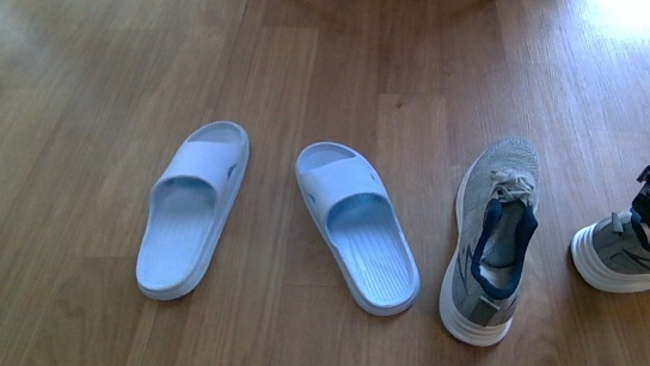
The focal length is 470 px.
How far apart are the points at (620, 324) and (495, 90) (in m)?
0.371
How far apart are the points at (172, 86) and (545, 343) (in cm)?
65.0
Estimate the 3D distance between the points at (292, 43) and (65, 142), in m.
0.374
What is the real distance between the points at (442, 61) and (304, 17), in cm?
26.8
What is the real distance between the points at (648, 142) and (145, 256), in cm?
72.0
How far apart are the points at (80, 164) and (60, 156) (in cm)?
4.0
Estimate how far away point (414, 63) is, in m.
0.783
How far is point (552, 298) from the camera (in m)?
0.567
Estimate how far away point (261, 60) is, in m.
0.791
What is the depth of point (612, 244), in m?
0.527
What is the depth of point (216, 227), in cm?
58.9
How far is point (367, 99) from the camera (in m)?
0.736
